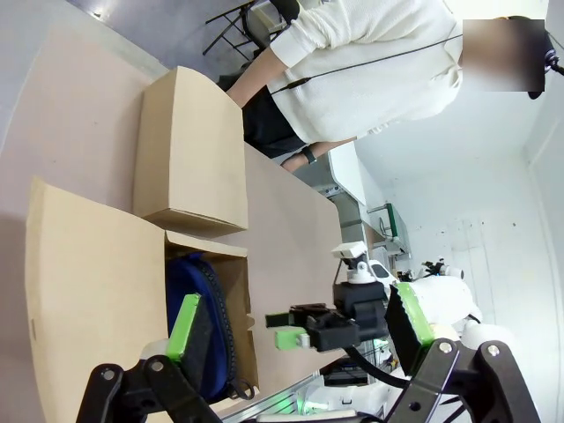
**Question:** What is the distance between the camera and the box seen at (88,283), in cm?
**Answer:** Approximately 24.3 centimeters

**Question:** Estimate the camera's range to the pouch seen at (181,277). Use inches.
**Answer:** Approximately 16.6 inches

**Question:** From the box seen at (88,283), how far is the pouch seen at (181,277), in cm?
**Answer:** Approximately 18.2 centimeters

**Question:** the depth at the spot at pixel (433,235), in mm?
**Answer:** Approximately 3101 millimeters

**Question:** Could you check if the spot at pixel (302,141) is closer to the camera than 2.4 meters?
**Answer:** Yes

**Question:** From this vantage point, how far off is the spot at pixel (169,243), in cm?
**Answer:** Approximately 39.9 centimeters

